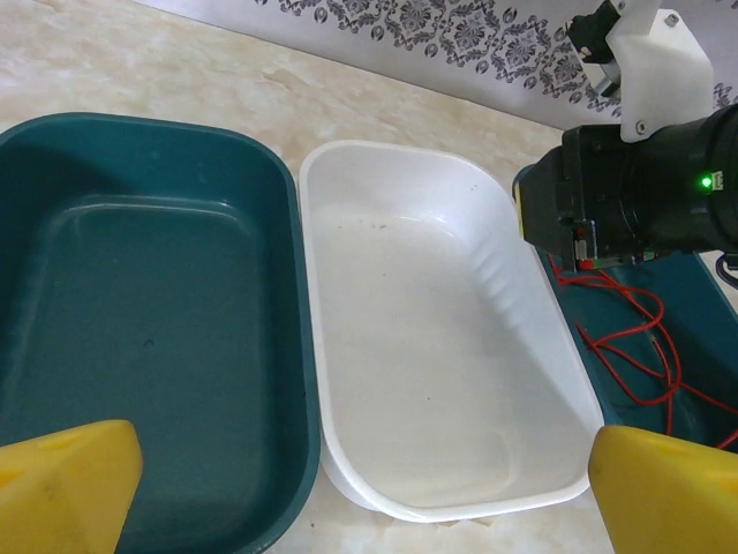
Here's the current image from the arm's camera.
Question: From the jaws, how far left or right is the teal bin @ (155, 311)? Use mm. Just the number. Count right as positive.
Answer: -129

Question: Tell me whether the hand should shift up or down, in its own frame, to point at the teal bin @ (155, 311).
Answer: down

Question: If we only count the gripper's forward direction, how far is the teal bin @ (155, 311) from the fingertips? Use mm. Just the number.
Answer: 171

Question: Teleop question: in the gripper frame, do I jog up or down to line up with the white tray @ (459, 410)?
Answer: down

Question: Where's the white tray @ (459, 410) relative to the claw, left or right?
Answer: right

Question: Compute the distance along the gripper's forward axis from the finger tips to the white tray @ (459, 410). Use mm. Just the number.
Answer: 165

